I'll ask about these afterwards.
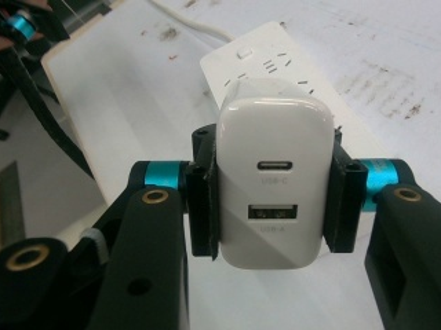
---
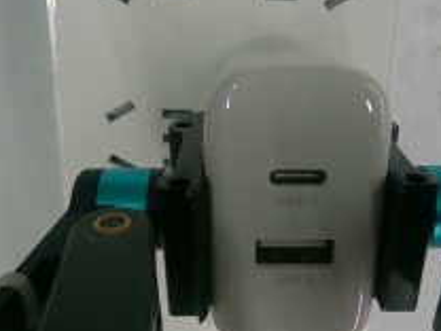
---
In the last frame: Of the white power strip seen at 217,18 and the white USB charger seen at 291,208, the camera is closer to the white USB charger.
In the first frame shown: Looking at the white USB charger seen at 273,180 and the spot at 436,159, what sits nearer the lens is the white USB charger seen at 273,180.
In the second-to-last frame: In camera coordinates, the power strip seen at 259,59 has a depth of 0.27 meters.
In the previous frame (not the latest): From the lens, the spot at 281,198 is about 0.09 meters away.
